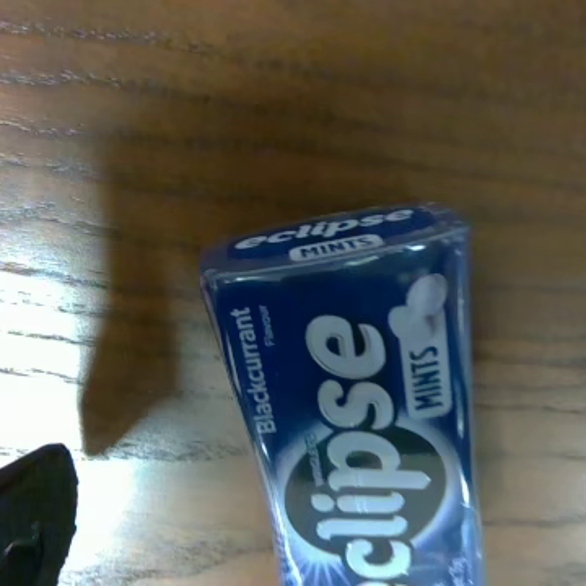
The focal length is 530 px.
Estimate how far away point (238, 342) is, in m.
0.075
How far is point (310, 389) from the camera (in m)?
0.078
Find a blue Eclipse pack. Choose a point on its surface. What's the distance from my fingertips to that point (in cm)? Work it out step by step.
Where the fingertips would meet: pixel (324, 485), depth ≈ 9.5 cm
Blue Eclipse pack: pixel (336, 292), depth ≈ 7.3 cm
Ahead = object depth - fingertip depth = 7.3 - 9.5 = -2.2 cm
Right of the fingertips ≈ 0.2 cm
Down from the fingertips ≈ -3.5 cm
Total distance = √(ahead² + right² + down²) = √((-2.2)² + 0.2² + (-3.5)²) = 4.1 cm
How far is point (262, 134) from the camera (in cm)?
8.8
